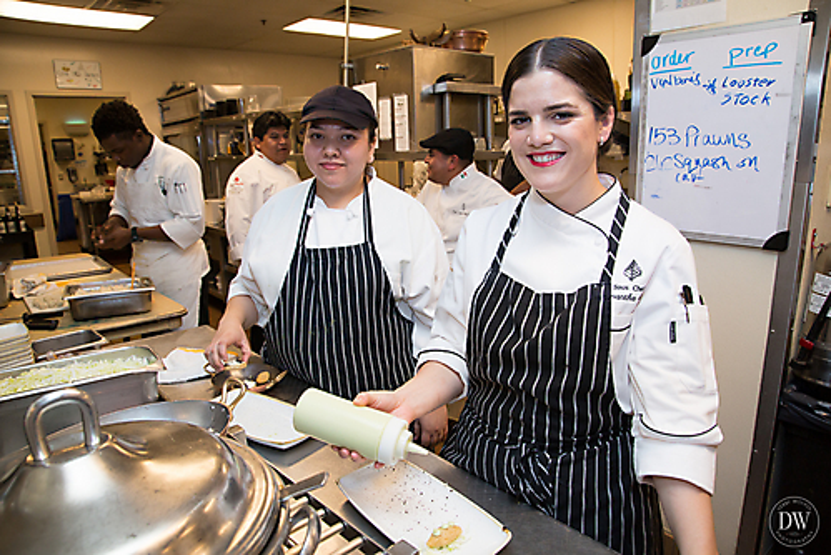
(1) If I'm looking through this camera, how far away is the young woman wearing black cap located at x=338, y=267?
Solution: 5.2 feet.
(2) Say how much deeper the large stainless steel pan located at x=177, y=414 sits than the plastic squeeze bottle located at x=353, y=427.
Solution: 0.6 feet.
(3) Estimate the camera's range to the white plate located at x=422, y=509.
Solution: 3.5 feet.
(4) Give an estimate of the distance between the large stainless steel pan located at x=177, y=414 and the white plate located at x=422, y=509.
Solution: 1.5 feet.
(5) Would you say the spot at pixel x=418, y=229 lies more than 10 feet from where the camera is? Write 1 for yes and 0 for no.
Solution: 0
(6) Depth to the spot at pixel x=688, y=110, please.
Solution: 5.7 feet.
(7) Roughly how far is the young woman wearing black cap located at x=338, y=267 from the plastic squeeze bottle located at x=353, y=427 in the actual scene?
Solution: 2.2 feet.
